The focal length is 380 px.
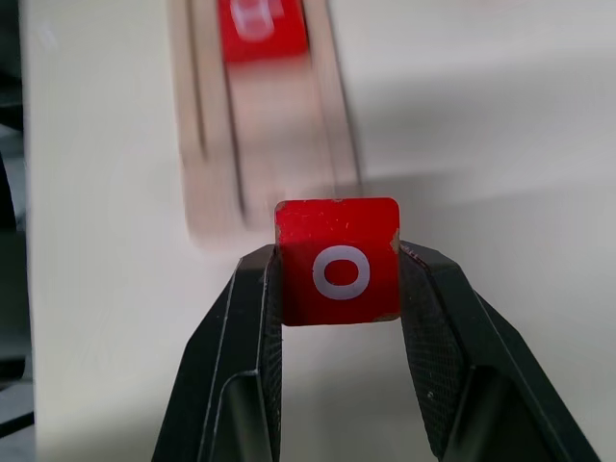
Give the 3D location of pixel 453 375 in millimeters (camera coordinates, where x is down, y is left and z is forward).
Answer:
(24, -25, 63)

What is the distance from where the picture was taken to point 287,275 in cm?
9.5

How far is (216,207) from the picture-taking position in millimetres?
144

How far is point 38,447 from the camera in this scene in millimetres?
131

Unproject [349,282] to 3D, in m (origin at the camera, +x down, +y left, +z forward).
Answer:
(0.013, -0.011, 0.094)

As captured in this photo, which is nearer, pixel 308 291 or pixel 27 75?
pixel 308 291

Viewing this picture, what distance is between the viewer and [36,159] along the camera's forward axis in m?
0.15

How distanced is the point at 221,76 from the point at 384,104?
0.07 meters

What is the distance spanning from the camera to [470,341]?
0.06 metres

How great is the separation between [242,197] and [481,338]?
10.1 cm

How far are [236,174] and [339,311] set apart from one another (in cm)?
7.4

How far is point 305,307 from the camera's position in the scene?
94 millimetres

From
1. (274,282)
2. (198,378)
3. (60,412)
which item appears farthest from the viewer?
(60,412)

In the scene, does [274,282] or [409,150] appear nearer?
[274,282]

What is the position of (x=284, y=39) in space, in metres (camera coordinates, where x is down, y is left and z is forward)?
(-0.075, 0.008, 0.148)

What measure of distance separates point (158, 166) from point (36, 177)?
49 mm

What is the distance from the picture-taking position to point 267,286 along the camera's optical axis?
0.07 meters

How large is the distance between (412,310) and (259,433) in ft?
0.14

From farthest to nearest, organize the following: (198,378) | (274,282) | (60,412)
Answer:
(60,412), (274,282), (198,378)

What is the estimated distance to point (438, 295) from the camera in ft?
0.23

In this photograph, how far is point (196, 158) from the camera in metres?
0.15

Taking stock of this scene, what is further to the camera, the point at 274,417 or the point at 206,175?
the point at 206,175

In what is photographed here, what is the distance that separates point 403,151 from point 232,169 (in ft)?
0.22
